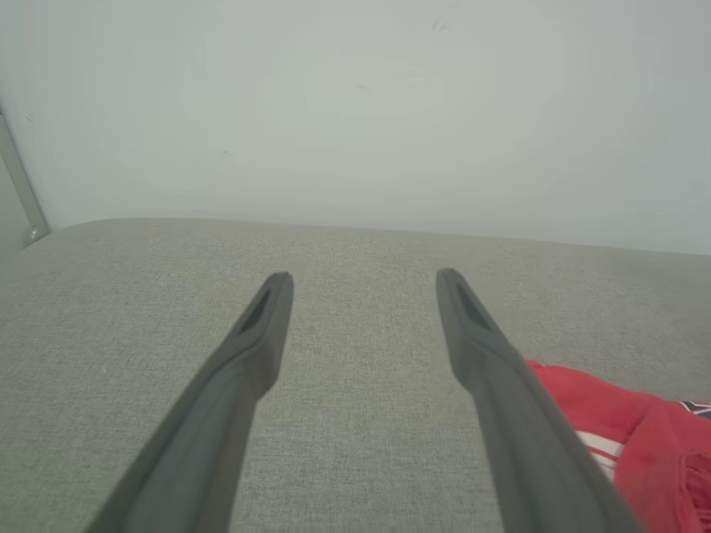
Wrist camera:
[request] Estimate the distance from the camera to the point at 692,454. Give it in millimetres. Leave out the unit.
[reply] 157
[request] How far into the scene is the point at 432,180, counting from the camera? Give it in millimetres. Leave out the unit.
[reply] 622
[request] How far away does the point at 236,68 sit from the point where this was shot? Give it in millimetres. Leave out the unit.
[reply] 541
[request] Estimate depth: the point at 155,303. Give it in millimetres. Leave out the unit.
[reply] 335
